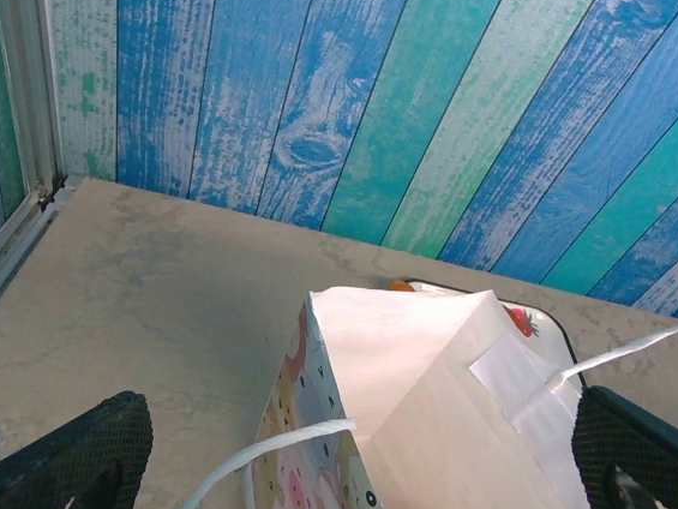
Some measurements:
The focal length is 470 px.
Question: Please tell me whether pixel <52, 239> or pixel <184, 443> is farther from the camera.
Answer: pixel <52, 239>

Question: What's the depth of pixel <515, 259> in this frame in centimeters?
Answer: ~73.6 centimeters

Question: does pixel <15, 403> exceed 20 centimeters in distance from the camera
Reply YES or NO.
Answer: YES

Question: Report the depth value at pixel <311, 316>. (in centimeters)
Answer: ~22.4 centimeters

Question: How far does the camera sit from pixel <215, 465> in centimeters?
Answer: ~41.5 centimeters

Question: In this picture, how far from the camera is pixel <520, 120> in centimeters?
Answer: ~57.7 centimeters

